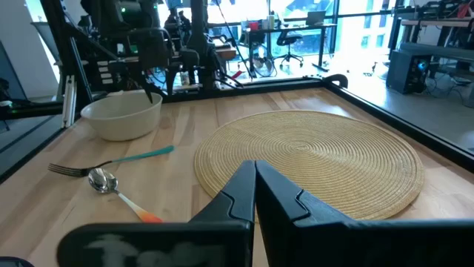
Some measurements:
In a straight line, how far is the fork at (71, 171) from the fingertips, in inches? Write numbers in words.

seventeen inches

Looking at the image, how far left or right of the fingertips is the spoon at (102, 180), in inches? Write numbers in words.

nine inches to the left

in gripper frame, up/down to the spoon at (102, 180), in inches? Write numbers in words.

six inches down

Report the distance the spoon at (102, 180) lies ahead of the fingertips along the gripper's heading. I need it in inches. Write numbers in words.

nine inches

